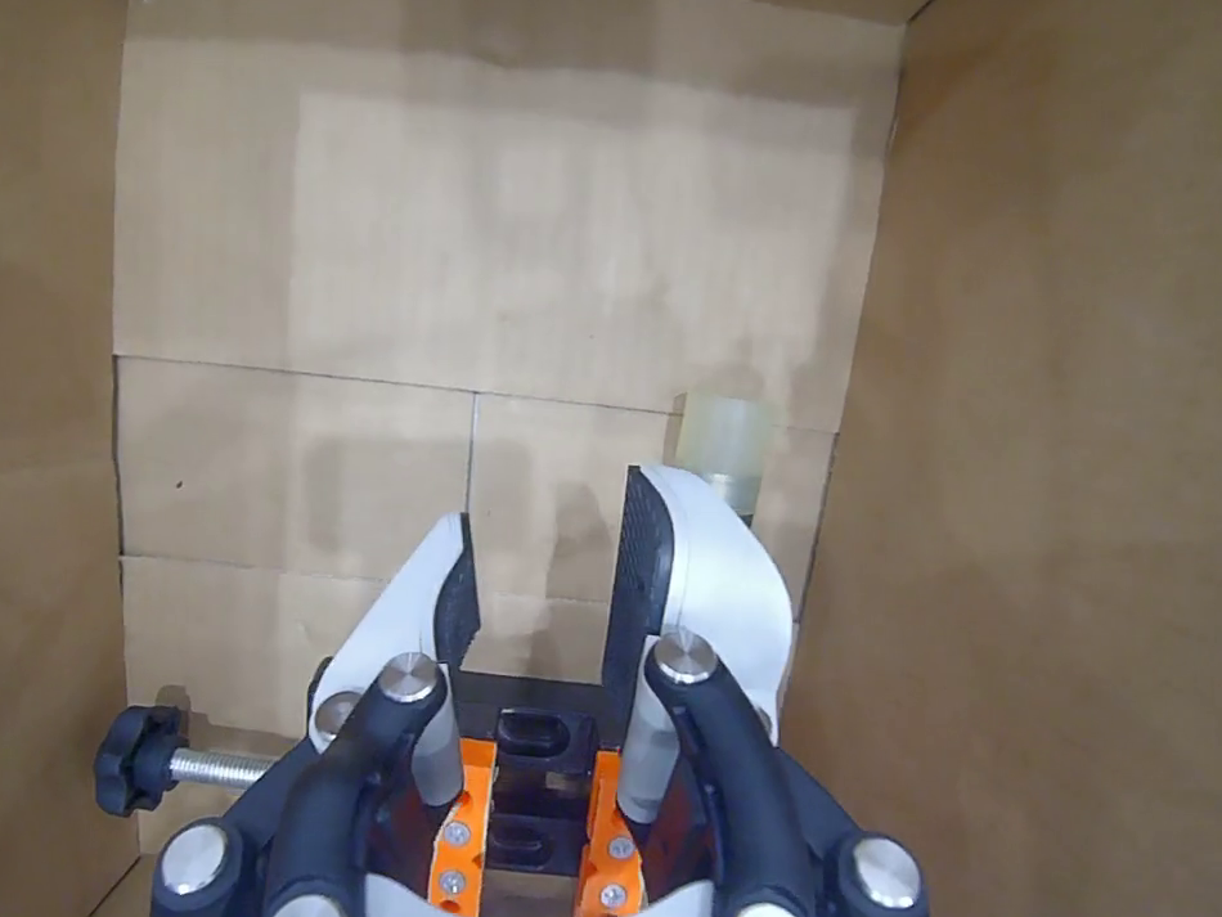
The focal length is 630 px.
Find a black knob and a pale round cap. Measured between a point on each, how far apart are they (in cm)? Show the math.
Black knob: at (136, 769), depth ≈ 18.6 cm
Pale round cap: at (722, 436), depth ≈ 18.9 cm
Difference across the image ≈ 20.2 cm
Depth difference = 18.9 − 18.6 = 0.3 cm
Distance = √(difference across the image² + depth difference²) = √(20.2² + 0.3²) = 20.2 cm
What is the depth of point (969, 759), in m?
0.134
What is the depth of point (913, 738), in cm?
15.3
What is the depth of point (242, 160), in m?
0.170
